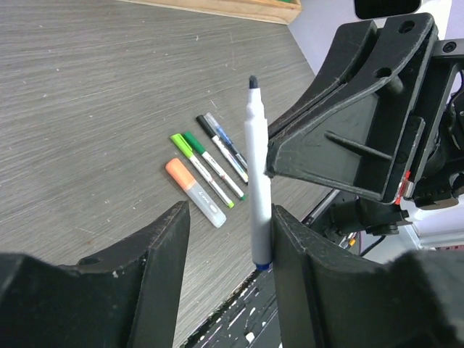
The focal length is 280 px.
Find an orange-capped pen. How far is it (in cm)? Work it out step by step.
Pixel: (176, 170)
Opposite edges: (169, 161), (223, 224)
Span in the image = √((223 − 169)² + (224 − 161)²) = 83 px
Actual span ≈ 11.9 cm
Distance = focal length × actual span ÷ span in the image = 280 × 11.9 ÷ 83 = 40.1 cm
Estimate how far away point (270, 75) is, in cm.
62.7
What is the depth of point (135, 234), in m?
0.098
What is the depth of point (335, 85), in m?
0.149
